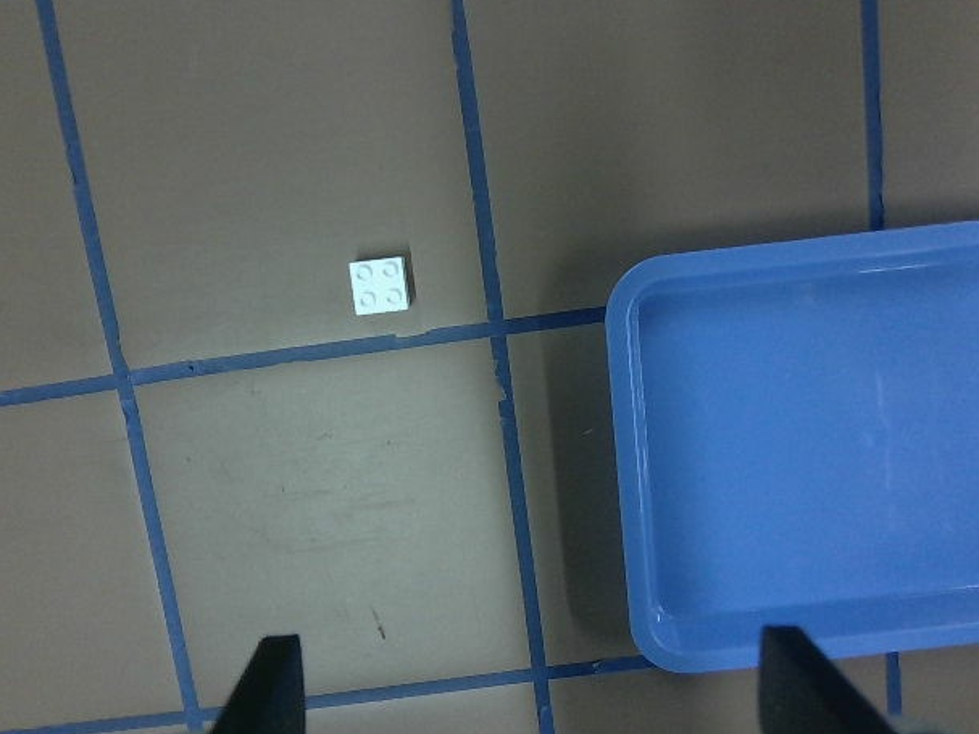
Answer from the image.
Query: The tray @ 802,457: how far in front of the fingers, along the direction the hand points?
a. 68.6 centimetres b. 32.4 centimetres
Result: b
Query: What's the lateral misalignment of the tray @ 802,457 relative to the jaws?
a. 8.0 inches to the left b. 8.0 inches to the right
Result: b
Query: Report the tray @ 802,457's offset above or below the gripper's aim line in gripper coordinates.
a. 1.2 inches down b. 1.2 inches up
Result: a
